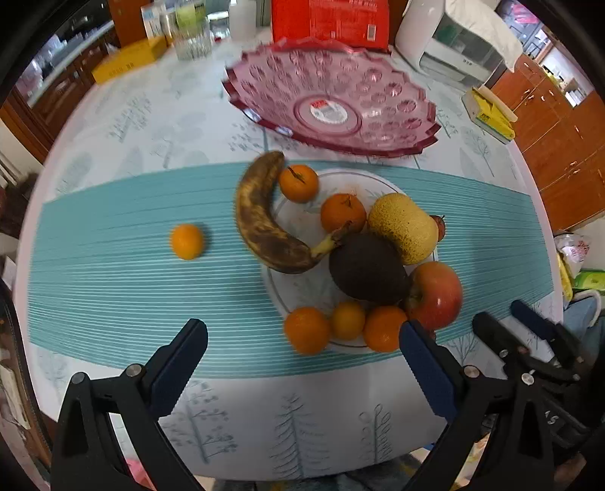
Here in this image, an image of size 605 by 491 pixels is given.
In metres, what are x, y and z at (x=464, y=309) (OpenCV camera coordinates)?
(0.207, 0.068, 0.236)

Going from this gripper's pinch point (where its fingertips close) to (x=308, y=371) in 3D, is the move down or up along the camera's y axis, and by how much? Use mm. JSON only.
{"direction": "down", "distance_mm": 74}

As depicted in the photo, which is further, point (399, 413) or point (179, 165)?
point (179, 165)

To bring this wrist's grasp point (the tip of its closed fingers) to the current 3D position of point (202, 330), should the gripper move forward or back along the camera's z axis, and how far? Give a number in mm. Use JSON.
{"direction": "back", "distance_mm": 27}

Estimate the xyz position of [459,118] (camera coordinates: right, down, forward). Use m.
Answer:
(0.341, -0.296, 0.348)

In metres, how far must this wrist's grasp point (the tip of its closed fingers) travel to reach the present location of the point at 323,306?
0.09

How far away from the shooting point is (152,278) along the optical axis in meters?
0.20

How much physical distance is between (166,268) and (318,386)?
188 mm

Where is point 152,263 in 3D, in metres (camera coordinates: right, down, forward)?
(-0.153, 0.007, 0.206)

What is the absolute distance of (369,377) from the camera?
20.4cm

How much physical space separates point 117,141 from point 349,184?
0.35m

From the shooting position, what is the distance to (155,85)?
10.94 inches

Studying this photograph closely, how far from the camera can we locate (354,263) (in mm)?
180

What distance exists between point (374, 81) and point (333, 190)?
0.726 ft

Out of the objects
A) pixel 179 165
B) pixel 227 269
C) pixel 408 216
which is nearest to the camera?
pixel 408 216

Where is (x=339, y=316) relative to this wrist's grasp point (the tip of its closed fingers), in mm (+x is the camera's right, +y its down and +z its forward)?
(34, 17, 63)

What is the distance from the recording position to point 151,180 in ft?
0.75

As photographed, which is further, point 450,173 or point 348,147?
point 450,173

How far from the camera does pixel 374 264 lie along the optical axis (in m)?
0.18

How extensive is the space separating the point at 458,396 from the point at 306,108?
347 millimetres

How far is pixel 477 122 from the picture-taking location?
1.150 feet

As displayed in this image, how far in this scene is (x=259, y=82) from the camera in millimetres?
245

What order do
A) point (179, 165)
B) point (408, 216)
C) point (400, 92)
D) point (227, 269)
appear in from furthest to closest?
point (400, 92)
point (179, 165)
point (227, 269)
point (408, 216)

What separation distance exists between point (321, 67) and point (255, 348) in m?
0.41

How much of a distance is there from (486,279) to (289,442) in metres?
0.32

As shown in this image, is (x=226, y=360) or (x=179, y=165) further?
(x=179, y=165)

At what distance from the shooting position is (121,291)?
0.633 ft
